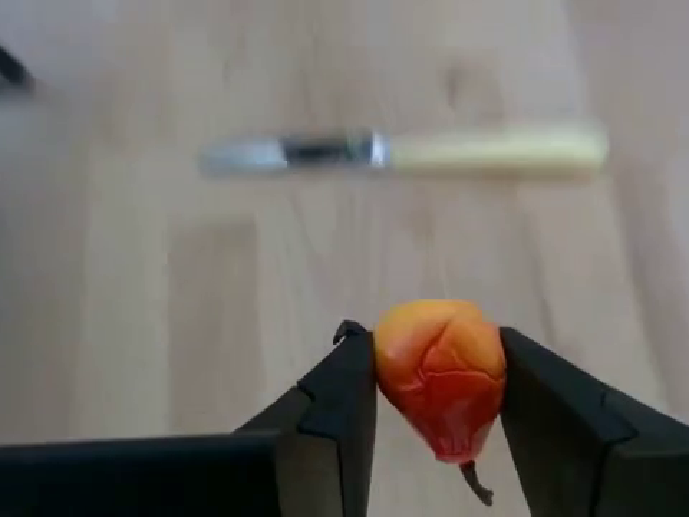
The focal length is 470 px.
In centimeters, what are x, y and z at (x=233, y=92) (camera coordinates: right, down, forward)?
(-6.3, -9.6, 27.7)

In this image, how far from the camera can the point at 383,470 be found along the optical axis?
21.0 centimetres

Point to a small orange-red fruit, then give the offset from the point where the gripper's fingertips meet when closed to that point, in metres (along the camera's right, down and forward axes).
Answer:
(437,369), offset (-0.004, 0.001, -0.021)

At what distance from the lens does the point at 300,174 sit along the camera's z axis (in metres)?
0.256

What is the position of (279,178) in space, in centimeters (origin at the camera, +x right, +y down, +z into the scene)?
(-3.5, -4.3, 25.8)

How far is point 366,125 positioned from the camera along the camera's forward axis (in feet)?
0.844

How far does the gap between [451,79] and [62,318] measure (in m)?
0.245

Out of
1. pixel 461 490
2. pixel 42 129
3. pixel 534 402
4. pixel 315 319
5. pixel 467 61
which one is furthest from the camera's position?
pixel 42 129

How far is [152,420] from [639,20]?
1.107 feet

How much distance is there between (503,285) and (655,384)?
0.083m

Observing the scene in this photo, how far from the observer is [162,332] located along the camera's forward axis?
9.70 inches

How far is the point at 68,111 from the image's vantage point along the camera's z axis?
0.292m

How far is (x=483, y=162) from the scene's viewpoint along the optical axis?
0.790 feet

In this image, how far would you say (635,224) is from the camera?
219 millimetres

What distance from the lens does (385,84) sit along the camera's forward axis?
0.262 m

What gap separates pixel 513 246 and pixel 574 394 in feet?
0.551

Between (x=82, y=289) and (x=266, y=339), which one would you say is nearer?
(x=266, y=339)

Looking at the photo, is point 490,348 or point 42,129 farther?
point 42,129
